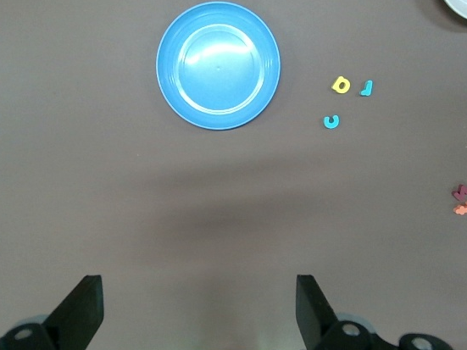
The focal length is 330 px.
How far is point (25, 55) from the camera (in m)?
0.546
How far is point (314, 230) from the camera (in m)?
0.598
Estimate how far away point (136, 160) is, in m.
0.579
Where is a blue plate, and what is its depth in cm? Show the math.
Position in the image: (217, 56)
Endpoints: (173, 21), (262, 109)
Size in pixels = √((262 − 173)² + (109 − 21)²) = 125 px
Real size ≈ 19.9 cm
Distance from the camera = focal length × real size ÷ size in pixels = 330 × 19.9 ÷ 125 = 52.5 cm
